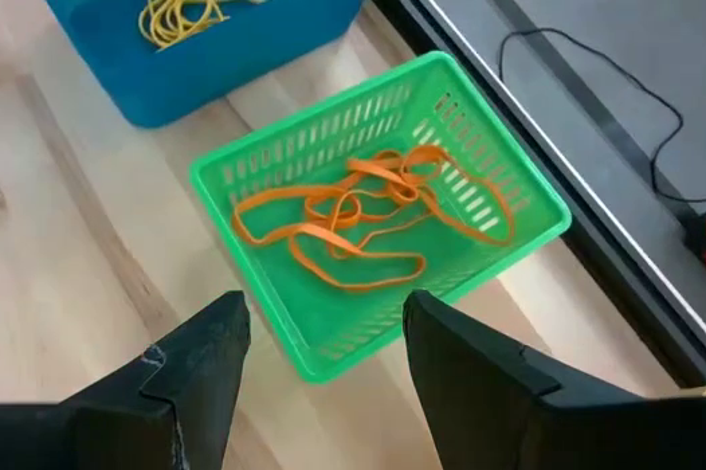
Input: how much the gripper must go left-right, up-down and front-back for touching the blue basket at (227, 54)? Use a full sentence.
Output: The displacement from the fingertips to the blue basket at (227, 54) in the end-effector frame is 46 mm to the left, 65 mm up and 161 mm forward.
Input: Would you say the green basket at (381, 202) is less than 270 mm from the gripper's fingertips? Answer yes or no.
Output: Yes.
